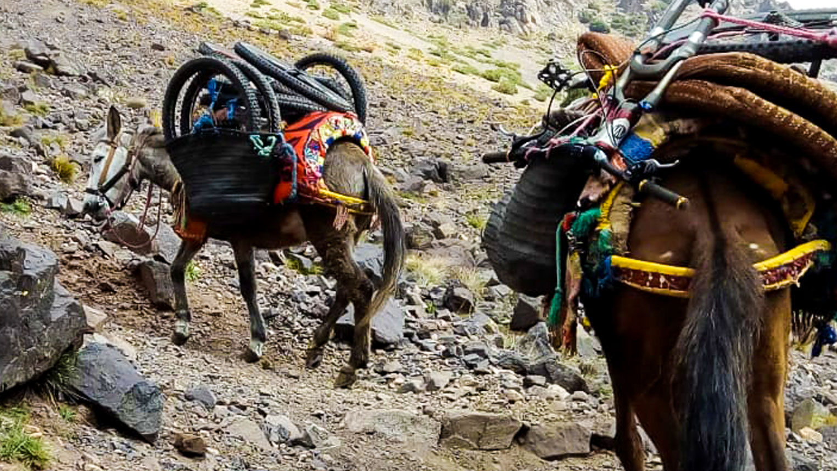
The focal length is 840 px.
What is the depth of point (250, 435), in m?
4.895
